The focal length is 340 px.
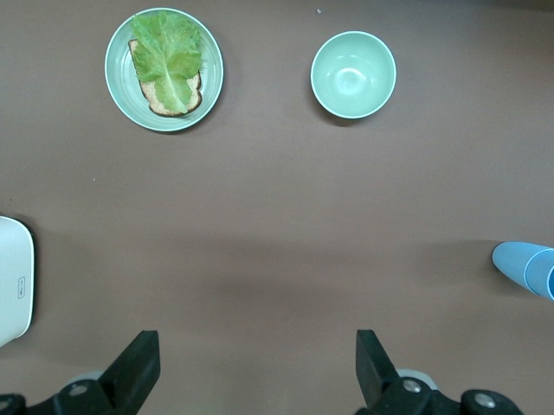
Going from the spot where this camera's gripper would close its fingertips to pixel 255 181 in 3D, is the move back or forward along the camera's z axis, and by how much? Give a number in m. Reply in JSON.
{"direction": "forward", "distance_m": 0.439}

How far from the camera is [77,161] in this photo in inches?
23.70

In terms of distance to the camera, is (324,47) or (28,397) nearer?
(324,47)

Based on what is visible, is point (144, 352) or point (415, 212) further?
point (415, 212)

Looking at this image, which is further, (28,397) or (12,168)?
(28,397)

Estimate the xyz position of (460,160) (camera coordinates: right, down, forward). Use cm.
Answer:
(32.2, -9.1, 59.6)

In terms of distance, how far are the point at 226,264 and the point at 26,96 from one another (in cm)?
46.2

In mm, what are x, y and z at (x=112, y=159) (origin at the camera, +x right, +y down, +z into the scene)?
(-302, -94, 601)

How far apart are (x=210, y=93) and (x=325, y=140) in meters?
0.213

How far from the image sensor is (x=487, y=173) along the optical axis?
59.9cm

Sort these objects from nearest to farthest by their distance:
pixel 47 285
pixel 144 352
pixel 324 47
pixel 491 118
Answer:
1. pixel 144 352
2. pixel 324 47
3. pixel 491 118
4. pixel 47 285

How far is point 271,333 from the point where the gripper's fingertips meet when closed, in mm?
508

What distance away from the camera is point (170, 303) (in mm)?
637

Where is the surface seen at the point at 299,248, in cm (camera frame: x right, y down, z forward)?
(3.7, 6.9, 62.0)

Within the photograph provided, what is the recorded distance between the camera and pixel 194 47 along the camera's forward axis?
54.6 centimetres

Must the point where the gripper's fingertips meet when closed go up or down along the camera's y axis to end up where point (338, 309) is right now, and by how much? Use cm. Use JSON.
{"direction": "down", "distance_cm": 12.5}

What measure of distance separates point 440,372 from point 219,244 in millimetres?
497

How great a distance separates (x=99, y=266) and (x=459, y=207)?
2.222 ft

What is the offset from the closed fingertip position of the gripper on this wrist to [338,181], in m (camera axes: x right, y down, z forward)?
(0.116, -0.117, 0.438)

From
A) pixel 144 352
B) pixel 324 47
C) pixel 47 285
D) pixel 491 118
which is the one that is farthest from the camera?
pixel 47 285

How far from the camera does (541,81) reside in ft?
1.893

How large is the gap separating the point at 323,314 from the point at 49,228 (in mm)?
537

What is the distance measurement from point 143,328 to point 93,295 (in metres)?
0.115

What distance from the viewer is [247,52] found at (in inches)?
22.62

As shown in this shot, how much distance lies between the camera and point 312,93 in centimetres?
58.3

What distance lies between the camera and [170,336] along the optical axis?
646 mm

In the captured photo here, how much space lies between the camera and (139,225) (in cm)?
61.7
